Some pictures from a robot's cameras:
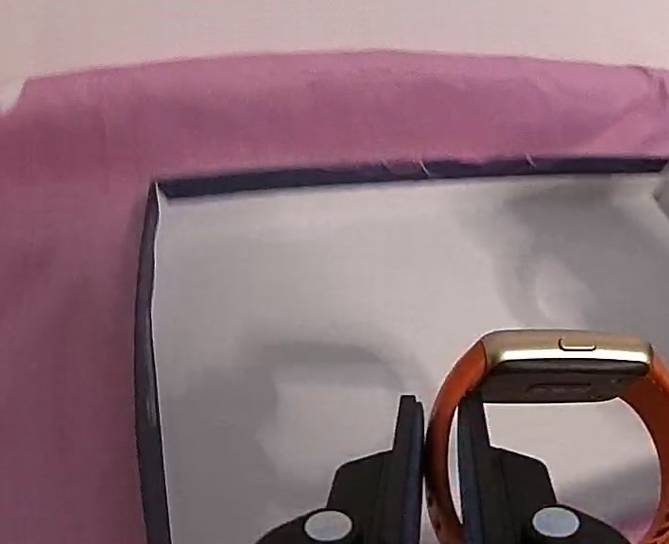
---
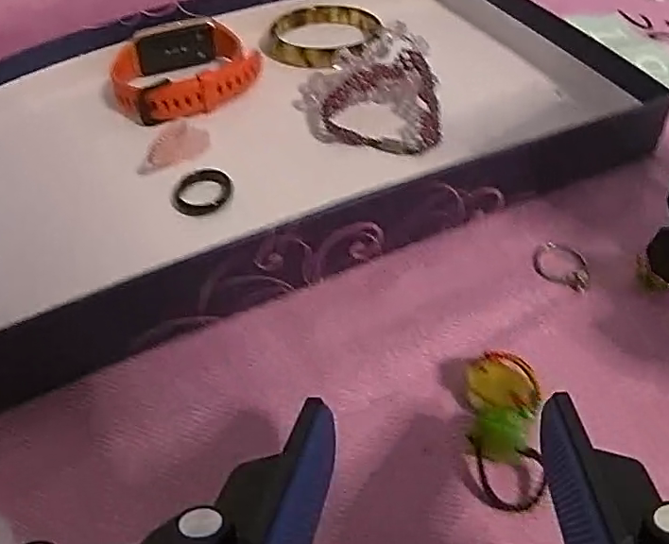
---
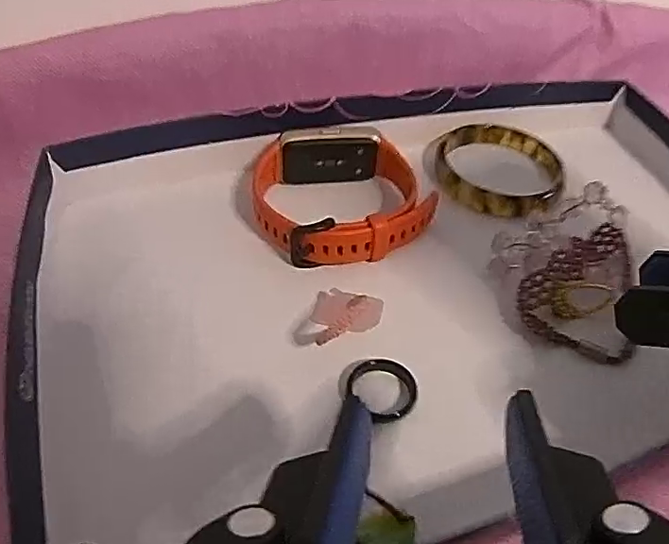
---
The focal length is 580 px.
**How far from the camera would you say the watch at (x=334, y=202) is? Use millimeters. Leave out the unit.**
241

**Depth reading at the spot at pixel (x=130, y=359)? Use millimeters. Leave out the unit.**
184

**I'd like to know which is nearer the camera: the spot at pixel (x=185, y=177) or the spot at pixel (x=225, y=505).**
spot at pixel (x=225, y=505)

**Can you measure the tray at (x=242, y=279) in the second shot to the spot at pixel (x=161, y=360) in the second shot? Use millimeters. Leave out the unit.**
35

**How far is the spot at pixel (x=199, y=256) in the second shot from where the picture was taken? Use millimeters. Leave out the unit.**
154

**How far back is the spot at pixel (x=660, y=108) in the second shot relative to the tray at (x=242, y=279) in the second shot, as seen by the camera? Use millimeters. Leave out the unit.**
39

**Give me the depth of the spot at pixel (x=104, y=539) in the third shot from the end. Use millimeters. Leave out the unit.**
175

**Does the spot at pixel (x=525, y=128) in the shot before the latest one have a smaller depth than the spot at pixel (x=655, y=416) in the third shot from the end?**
no

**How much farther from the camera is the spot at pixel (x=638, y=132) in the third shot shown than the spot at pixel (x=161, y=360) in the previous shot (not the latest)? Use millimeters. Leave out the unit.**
109

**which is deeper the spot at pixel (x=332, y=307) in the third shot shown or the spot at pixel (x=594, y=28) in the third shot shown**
spot at pixel (x=594, y=28) in the third shot shown

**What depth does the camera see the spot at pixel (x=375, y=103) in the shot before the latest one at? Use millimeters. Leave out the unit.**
253

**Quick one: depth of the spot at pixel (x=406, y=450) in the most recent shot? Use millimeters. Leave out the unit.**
166

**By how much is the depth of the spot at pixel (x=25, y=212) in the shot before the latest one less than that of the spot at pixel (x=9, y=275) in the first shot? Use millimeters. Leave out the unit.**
43

